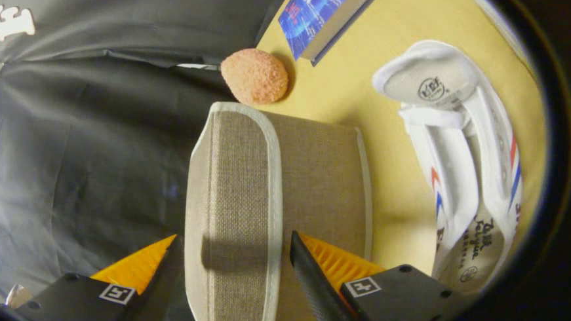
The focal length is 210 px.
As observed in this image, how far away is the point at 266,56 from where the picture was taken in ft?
1.188

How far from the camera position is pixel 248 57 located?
0.370m

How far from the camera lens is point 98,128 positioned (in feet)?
1.584

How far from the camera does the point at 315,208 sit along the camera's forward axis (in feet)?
0.590

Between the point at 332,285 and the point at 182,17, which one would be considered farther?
the point at 182,17

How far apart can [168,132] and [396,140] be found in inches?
24.69

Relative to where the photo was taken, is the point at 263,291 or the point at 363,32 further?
the point at 363,32

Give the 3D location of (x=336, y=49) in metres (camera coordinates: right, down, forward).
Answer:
(0.086, -0.185, 0.275)

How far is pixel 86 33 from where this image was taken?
35.2 cm

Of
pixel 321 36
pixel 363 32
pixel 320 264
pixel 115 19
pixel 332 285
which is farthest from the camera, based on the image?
pixel 115 19

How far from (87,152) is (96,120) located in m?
0.129

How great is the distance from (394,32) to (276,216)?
0.258 metres

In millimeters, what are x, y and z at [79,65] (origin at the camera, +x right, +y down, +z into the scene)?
(-733, -416, 435)

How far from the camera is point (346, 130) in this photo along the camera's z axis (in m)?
0.231

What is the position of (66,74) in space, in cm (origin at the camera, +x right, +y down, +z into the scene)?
(-78.7, -37.8, 41.2)

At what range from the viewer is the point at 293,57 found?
38.4cm

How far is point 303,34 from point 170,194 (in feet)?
1.918

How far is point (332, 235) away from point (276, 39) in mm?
492

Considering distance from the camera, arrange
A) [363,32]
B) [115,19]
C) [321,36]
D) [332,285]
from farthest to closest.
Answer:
[115,19]
[321,36]
[363,32]
[332,285]

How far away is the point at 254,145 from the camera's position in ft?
0.510

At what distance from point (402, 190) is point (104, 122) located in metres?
0.772

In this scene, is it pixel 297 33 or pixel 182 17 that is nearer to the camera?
pixel 297 33

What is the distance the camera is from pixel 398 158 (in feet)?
0.680
